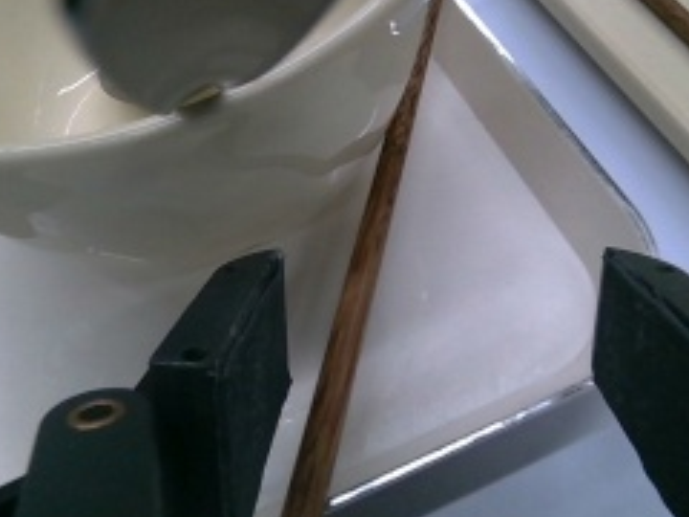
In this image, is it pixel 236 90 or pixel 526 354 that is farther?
pixel 526 354

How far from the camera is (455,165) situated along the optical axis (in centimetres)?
16.0

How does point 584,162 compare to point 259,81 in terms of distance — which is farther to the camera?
point 584,162

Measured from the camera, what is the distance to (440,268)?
144 millimetres

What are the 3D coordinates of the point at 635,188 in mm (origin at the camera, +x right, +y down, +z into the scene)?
(73, -18, 152)

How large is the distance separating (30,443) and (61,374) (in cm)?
1.5

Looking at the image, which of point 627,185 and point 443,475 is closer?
point 443,475

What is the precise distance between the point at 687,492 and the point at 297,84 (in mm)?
74

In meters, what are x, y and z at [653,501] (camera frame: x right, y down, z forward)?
(0.059, 0.046, 0.115)

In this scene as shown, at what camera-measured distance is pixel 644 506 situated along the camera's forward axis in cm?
11.4

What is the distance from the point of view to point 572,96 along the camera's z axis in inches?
6.68

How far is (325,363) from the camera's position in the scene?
13.4 centimetres

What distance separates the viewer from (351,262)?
5.72 inches

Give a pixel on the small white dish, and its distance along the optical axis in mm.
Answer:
(489, 348), 133 mm

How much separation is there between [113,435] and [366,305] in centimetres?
8.1

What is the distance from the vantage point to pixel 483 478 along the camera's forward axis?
120 millimetres

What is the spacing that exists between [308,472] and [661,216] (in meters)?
0.102

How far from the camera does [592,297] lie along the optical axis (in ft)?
0.446

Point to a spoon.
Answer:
(185, 4)
